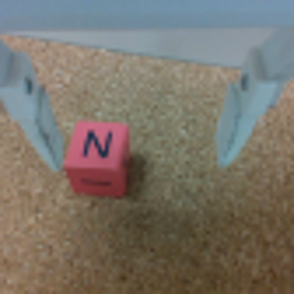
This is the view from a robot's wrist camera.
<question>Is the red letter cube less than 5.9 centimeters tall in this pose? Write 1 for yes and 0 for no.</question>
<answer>1</answer>
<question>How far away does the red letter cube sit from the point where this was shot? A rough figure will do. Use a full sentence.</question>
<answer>Seen from the camera, the red letter cube lies at a depth of 22 centimeters.</answer>
